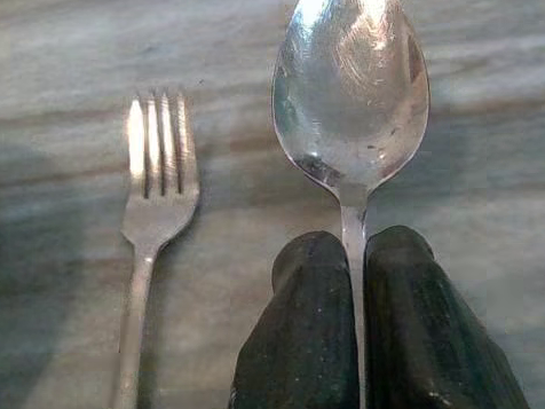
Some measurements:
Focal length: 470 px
Find the distance between the spoon @ <352, 71> and the camera. Use inches.
Answer:
Maybe 4.9 inches.
Find the distance between the spot at <528, 24> and the camera. Use inches.
Answer:
Maybe 6.7 inches.
Find the distance between the spot at <46, 324> and the camera. Use inches.
Answer:
Maybe 4.9 inches.
Find the distance between the spot at <540, 363> and the camera. Use inches.
Answer:
Maybe 3.7 inches.
Find the distance between the spot at <15, 147> and the camera. Use inches.
Answer:
Maybe 7.0 inches.
